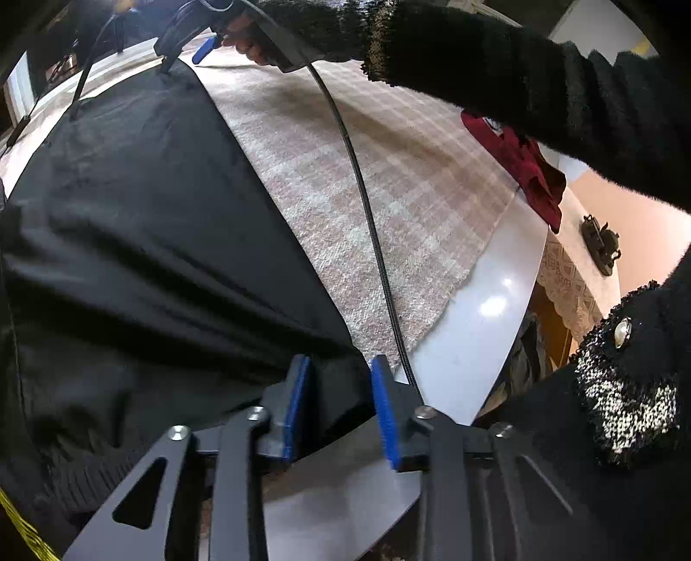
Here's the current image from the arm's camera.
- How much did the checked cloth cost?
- The photo can't tell us what the checked cloth cost.
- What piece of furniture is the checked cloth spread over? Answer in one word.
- Table
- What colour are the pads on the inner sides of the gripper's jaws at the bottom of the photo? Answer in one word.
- Blue
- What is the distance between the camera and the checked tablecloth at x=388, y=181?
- approx. 21.8 cm
